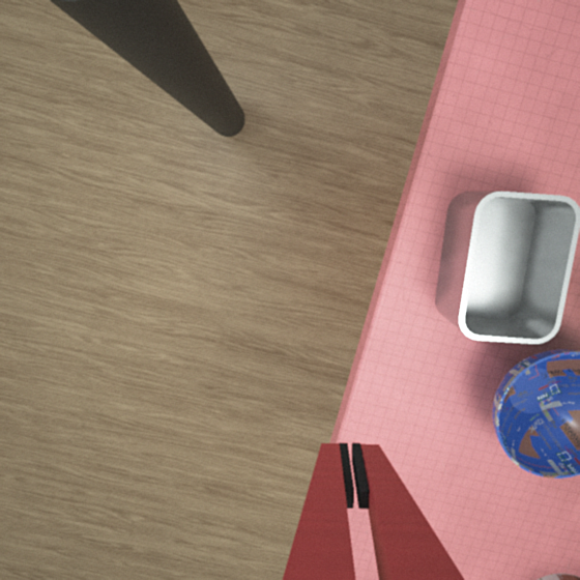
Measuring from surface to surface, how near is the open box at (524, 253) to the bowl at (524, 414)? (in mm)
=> 17 mm
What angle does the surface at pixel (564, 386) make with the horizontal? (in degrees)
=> 42 deg
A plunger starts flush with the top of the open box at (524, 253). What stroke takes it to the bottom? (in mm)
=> 57 mm
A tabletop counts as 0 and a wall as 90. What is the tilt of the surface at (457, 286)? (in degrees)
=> 90 deg
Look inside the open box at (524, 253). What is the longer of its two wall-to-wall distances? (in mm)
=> 104 mm
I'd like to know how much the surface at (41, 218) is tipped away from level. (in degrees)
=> 0 deg
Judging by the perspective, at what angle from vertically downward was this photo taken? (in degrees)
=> 12 deg
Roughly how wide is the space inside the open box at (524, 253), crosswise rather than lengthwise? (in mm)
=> 70 mm
